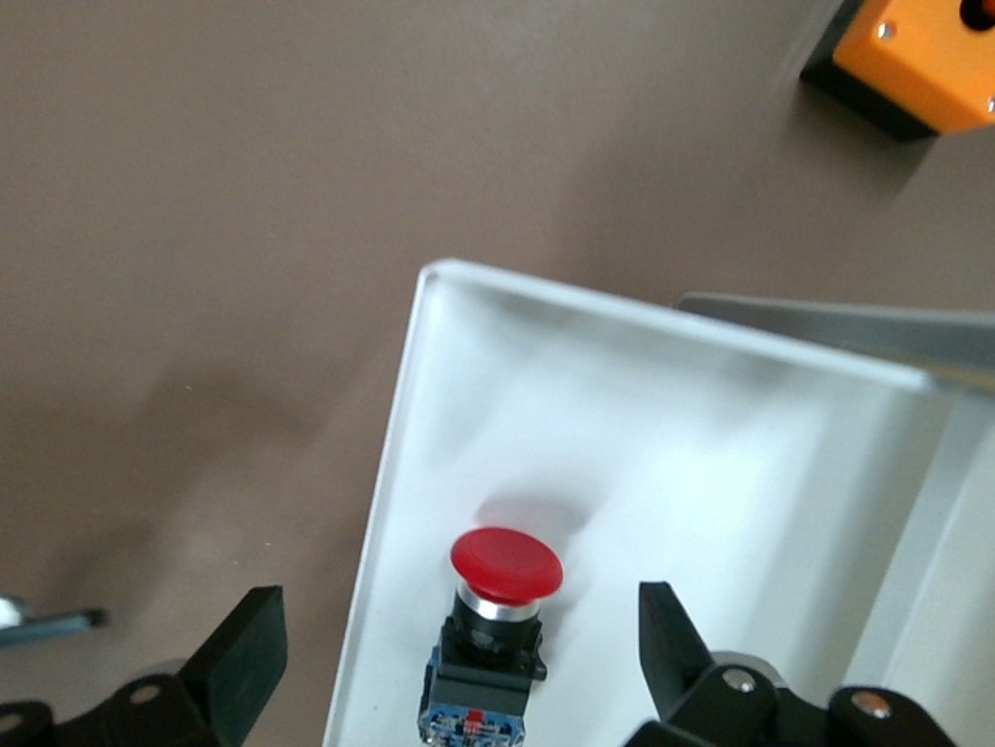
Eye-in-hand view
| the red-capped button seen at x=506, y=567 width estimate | 3.7 cm |
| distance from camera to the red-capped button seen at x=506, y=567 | 19.5 cm |
